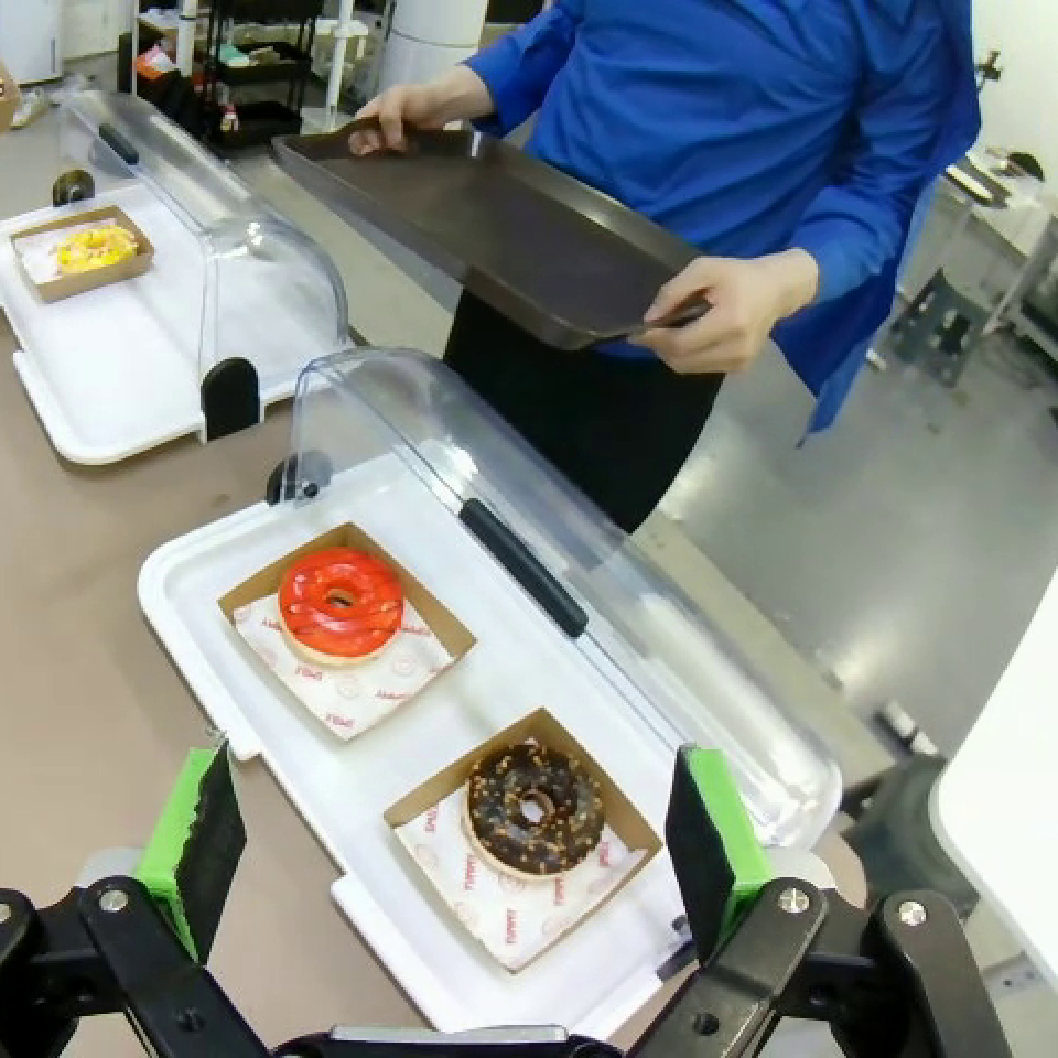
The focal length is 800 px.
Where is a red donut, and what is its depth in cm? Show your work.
Location: (340, 596)
Edge pixels: (281, 606), (402, 606)
Apparent size = 402 − 281 = 121 px
Real size ≈ 8.7 cm
Distance from the camera = focal length × real size / apparent size = 800 × 8.7 / 121 = 57.5 cm
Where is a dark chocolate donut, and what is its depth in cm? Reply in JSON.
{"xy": [521, 776], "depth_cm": 50.7}
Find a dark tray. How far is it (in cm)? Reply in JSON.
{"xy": [556, 254], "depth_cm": 63.7}
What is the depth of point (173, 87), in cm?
266.0
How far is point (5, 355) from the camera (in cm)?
71.2
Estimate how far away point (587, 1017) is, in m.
0.424
